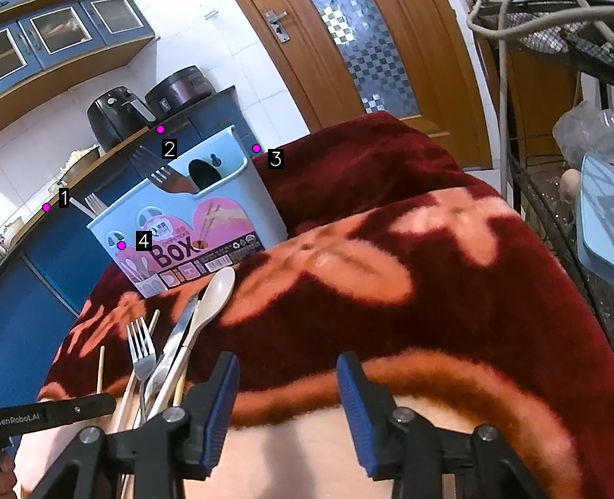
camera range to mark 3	59.4 in
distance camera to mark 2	37.1 in
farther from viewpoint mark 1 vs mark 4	mark 1
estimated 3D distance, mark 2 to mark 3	25.0 in
